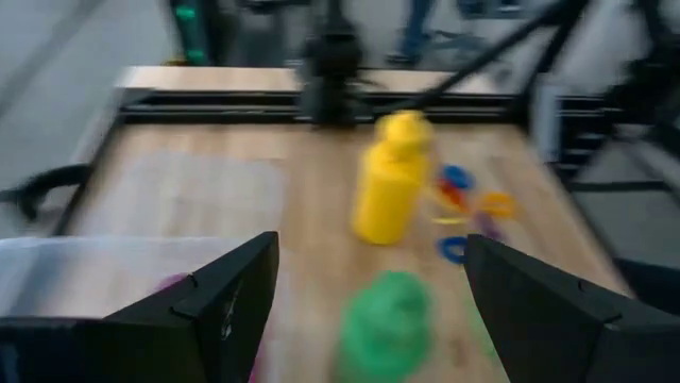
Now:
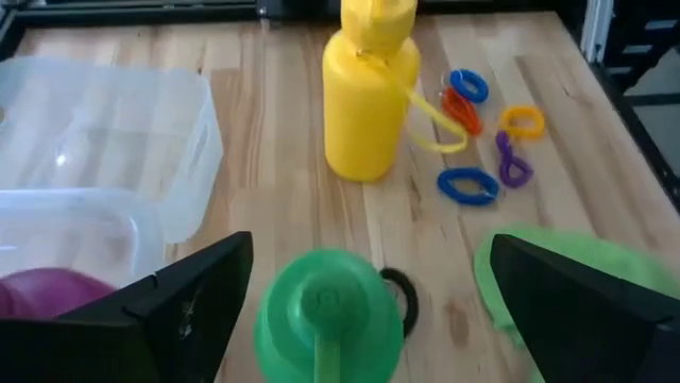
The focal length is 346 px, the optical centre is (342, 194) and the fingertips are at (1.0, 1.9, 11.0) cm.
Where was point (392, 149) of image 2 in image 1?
[406, 222]
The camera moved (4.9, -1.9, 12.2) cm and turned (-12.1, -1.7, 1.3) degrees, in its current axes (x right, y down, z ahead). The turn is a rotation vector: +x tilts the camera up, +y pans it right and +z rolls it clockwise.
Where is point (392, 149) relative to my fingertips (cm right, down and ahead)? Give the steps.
In image 1: (406, 222)
Lens distortion: small
Corrected for the turn = (406, 222) rotated by (12.1, 1.7, -1.3) degrees = (417, 147)
Disparity in x = 417 - 392 = 25 px
Pixels from centre = 417 - 342 = 75 px
Depth = (focal length · move right - pixels from centre · move ahead) / disparity = (346 · 4.9 - 75 · 12.2) / 25 = (1695.4 - 915) / 25 = 780.4 / 25 = 31.2 cm
Right of the camera = (x - centre x) · depth / focal length = (392 - 342) · 31.2 / 346 = 4.5 cm
Down from the camera = (y - centre y) · depth / focal length = (149 - 194) · 31.2 / 346 = -4.1 cm
Offset = (right, down, depth) - fingertips = (4.5, -4.1, 31.2) - (1.0, 1.9, 11.0) = (3.5, -6.0, 20.2) cm
Between the fingers? no
